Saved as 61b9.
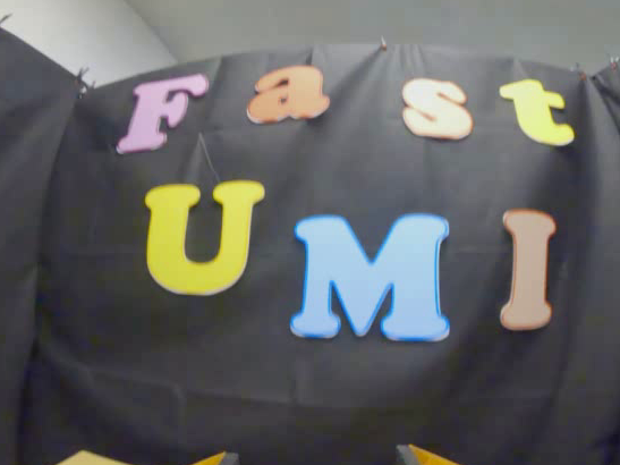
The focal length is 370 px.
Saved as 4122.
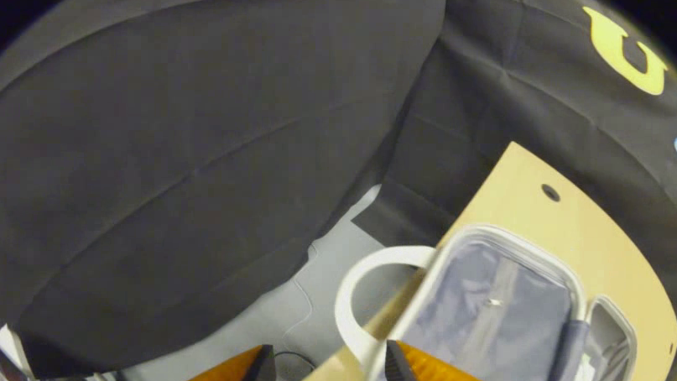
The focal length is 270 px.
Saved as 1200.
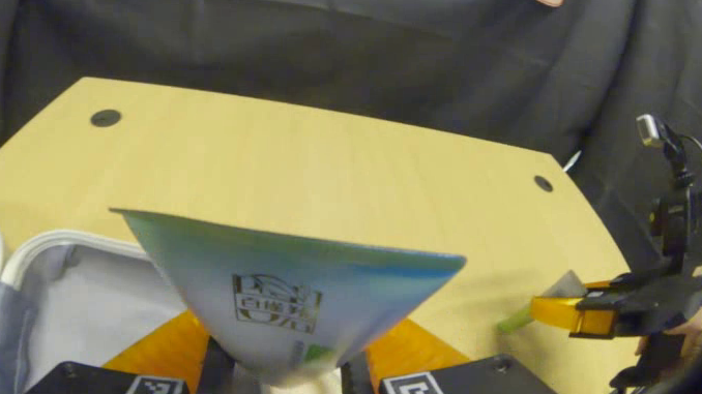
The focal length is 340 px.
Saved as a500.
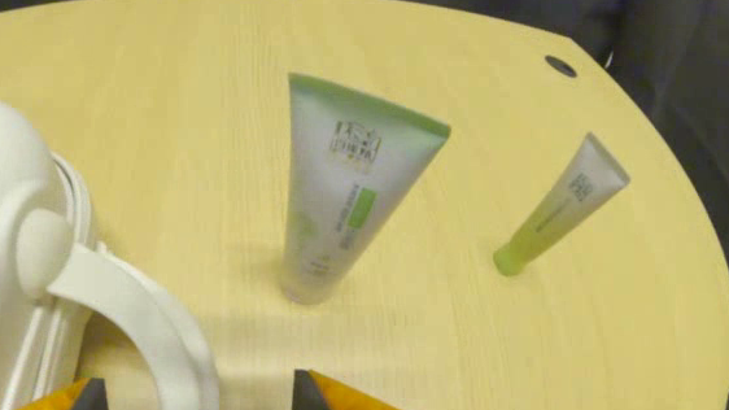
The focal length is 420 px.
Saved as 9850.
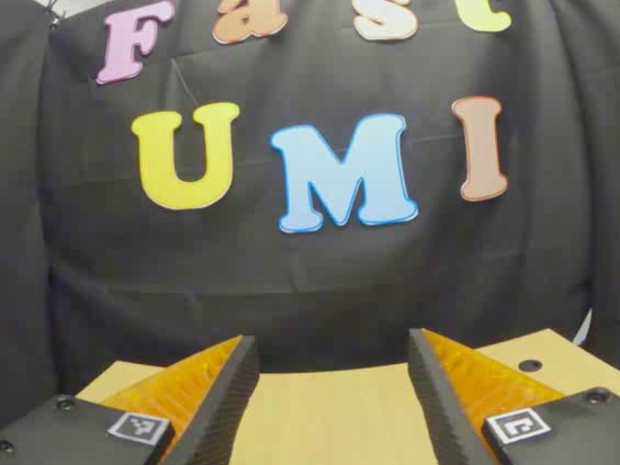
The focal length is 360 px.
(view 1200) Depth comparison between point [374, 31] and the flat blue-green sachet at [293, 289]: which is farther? The farther one is point [374, 31].
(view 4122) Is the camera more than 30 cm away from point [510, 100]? Yep
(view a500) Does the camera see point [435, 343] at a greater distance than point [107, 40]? Nope
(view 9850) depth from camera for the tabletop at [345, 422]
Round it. Estimated at 64 cm.
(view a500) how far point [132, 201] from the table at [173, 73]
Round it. roughly 20 cm
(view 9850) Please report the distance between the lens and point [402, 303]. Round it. Its depth is about 104 cm.
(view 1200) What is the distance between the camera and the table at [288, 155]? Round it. The depth is 54 cm.
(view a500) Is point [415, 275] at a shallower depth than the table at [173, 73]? Yep
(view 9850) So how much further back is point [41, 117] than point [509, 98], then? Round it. 15 cm.
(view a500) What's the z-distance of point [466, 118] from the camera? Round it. Maybe 44 cm.
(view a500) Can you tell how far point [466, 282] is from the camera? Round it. Approximately 31 cm.
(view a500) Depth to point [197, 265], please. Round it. Looks like 26 cm.
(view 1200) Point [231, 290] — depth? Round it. Maybe 7 cm.
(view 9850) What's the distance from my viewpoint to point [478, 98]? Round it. The camera is 92 cm from point [478, 98].
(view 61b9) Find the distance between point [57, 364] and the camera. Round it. That's 96 cm.
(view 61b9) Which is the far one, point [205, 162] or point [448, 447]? Point [205, 162] is farther.
